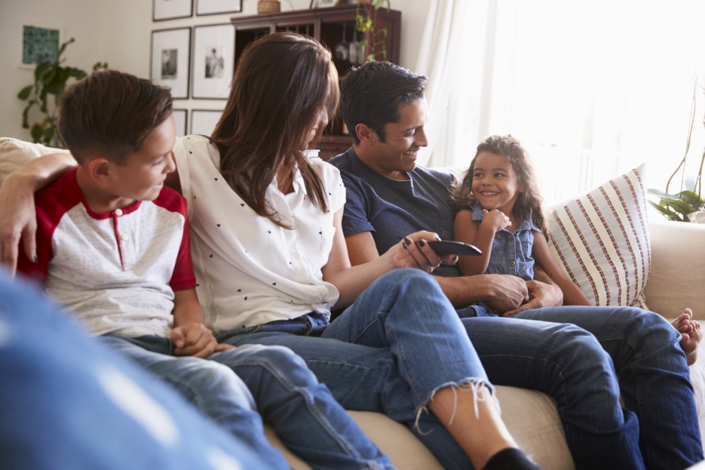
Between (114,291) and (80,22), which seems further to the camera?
(80,22)

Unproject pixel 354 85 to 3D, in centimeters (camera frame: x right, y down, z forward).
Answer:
(1, -43, 208)

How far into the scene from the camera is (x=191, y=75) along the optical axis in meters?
6.00

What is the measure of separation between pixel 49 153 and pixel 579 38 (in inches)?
119

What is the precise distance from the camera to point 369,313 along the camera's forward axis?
1.39 metres

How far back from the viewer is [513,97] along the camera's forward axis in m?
4.07

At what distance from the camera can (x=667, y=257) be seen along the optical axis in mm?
2328

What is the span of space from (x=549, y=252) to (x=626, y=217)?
294mm

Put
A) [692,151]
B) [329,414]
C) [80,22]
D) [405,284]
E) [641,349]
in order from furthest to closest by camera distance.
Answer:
[80,22]
[692,151]
[641,349]
[405,284]
[329,414]

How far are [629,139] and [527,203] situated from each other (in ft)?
6.24

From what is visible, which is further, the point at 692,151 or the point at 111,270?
the point at 692,151

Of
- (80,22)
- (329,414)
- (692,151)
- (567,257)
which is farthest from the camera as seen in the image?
(80,22)

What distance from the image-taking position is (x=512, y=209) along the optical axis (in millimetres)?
2113

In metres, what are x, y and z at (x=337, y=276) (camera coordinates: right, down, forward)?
(-0.03, 0.10, 1.65)

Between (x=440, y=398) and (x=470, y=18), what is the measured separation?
3459 mm

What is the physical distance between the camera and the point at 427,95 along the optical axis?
420cm

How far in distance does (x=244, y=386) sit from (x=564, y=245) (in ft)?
4.83

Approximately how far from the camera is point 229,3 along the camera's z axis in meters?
5.63

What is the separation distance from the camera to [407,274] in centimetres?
134

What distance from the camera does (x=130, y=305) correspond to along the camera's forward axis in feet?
4.10

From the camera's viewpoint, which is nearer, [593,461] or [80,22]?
[593,461]

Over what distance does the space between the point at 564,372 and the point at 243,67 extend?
0.93 meters

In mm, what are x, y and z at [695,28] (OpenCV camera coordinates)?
(1615, -974, 3414)
